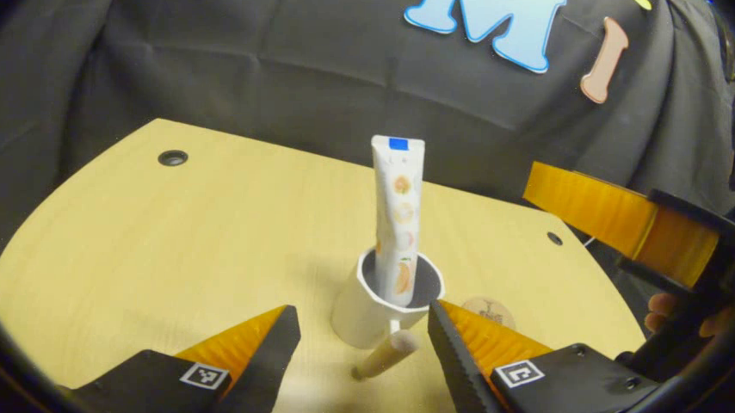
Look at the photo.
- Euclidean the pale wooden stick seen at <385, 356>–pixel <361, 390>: 8 centimetres
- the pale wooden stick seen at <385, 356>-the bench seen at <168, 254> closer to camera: the pale wooden stick
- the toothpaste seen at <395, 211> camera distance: 20 centimetres
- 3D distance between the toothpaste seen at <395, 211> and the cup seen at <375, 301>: 8 centimetres
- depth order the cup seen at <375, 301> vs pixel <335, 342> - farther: pixel <335, 342>
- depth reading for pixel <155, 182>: 34 centimetres
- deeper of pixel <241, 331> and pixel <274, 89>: pixel <274, 89>
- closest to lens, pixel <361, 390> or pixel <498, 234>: pixel <361, 390>
